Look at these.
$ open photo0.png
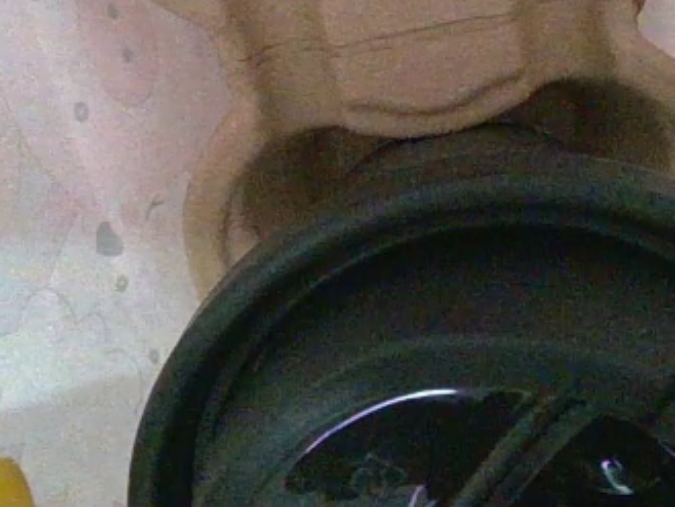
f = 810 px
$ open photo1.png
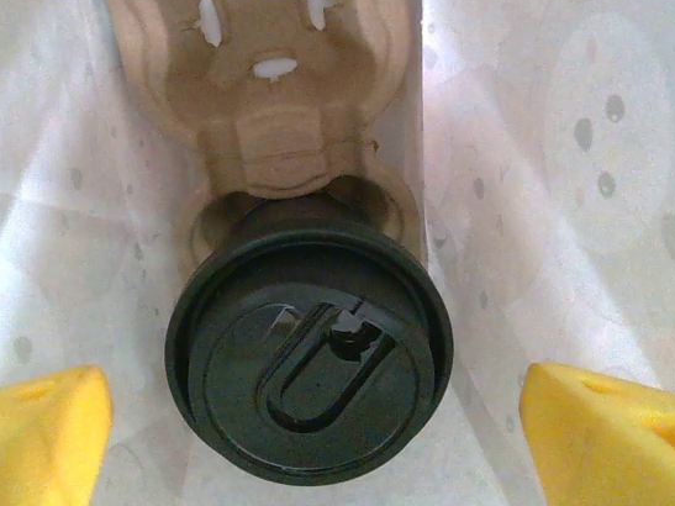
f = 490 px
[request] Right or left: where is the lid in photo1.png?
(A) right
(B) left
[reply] B
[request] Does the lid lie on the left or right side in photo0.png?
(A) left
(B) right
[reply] B
